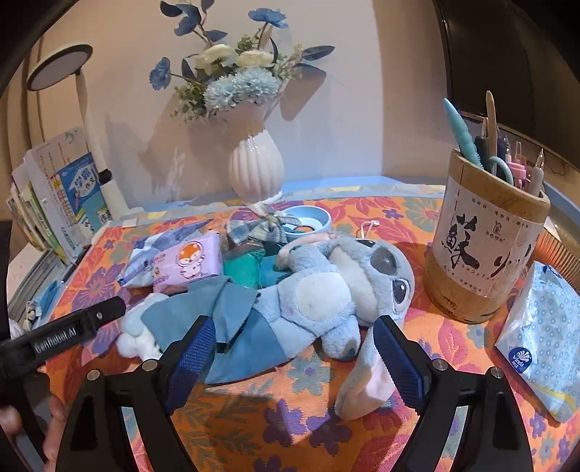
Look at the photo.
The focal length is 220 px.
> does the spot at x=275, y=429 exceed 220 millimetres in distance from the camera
no
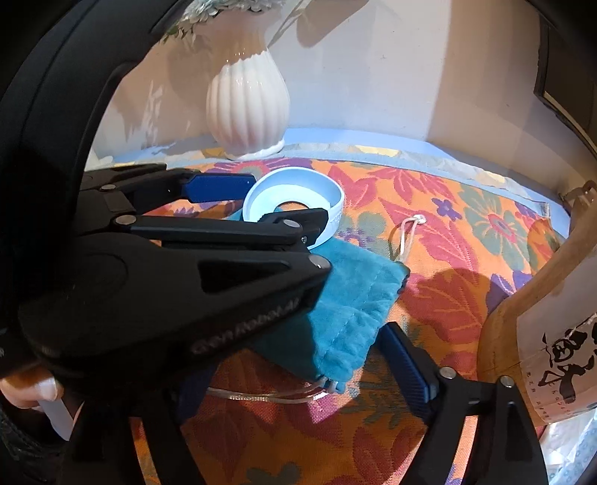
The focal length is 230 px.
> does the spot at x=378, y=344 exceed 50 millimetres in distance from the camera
yes
